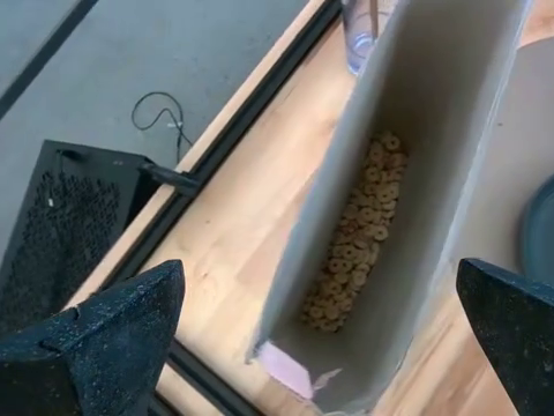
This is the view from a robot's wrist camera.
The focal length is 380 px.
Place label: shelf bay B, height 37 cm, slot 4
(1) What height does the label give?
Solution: 37 cm
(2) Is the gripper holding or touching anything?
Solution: No, it appears empty.
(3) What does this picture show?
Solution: A robot gripper's view of a wooden table holding an open grey box with small tan rings inside.
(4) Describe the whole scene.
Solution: An open, grey, cardboard-like box with a pile of small tan rings that look like cereal sits on a light wooden table. A clear container stands beside it near the top, and part of a dark blue-green round object shows at the right edge. Two dark gripper fingers reach in from the sides, and a black perforated object and a thin cable are on the grey floor beyond the table.
(5) Is the camera more than 0.2 m away from the box at <399, 173>? Yes or no?
Solution: yes
